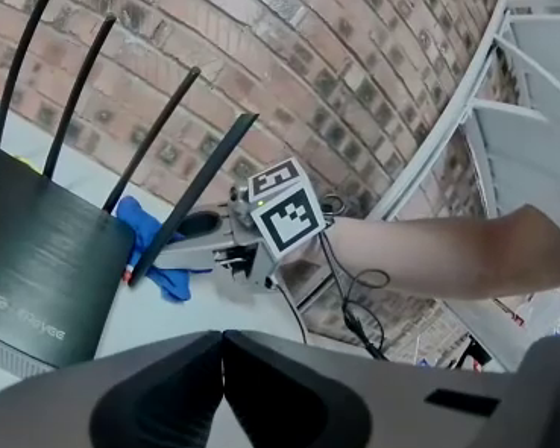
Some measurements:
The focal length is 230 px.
Checking: how far is the point at (18, 211) from my camera right now? (Unit: millimetres)
Answer: 113
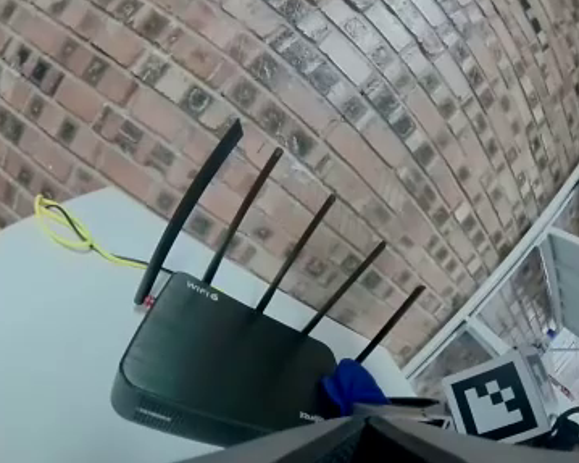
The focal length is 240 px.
Checking: how far is the point at (544, 281) from my camera right now? (Unit: millimetres)
Answer: 709
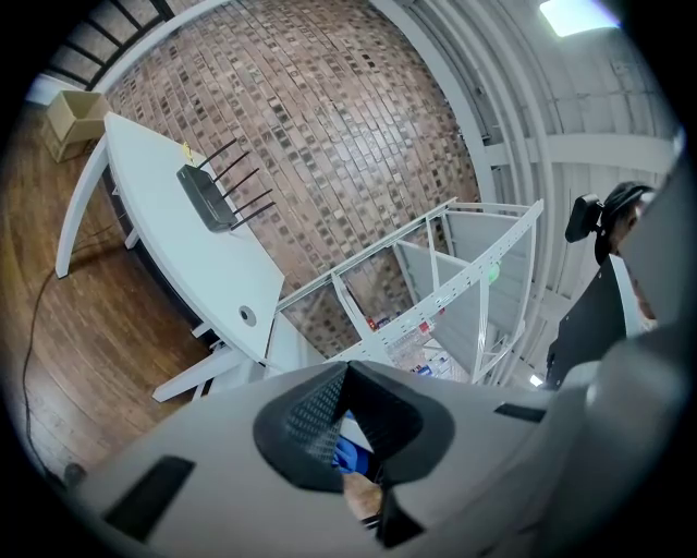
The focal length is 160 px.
Checking: how far is the point at (357, 377) from my camera right now? (Unit: millimetres)
Answer: 90
